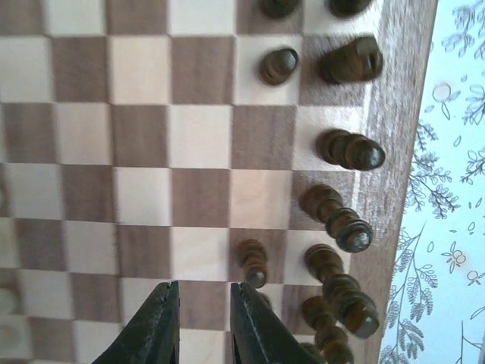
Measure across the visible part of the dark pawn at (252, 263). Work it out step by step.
True size ≈ 1.4 cm
Edges: (241, 267), (268, 258)
Size in pixels = √((268 − 241)² + (267 − 258)²) = 28 px
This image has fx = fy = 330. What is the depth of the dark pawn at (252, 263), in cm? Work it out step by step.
Depth = focal length × true size ÷ size in pixels = 330 × 1.4 ÷ 28 = 16.5 cm
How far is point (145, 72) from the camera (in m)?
0.15
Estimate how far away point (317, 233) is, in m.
0.17
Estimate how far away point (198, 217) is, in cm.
16.9
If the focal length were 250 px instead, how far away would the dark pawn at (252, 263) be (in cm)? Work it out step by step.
Depth = focal length × true size ÷ size in pixels = 250 × 1.4 ÷ 28 = 12.5 cm
